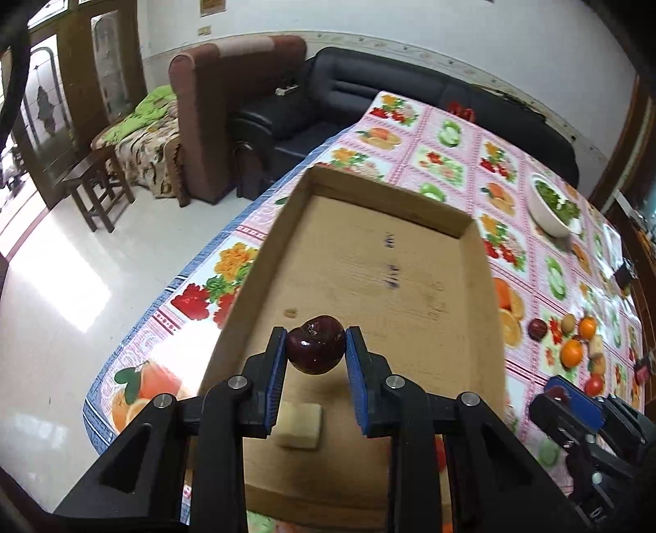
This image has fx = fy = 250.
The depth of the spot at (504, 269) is 25.8 cm.
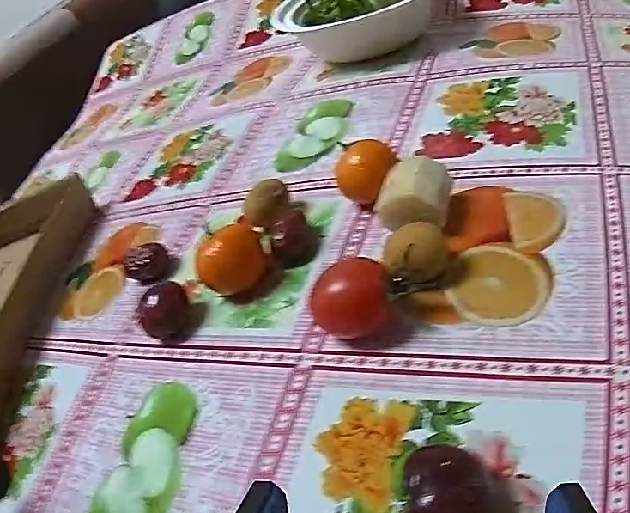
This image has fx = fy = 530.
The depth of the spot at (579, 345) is 17.0 cm.
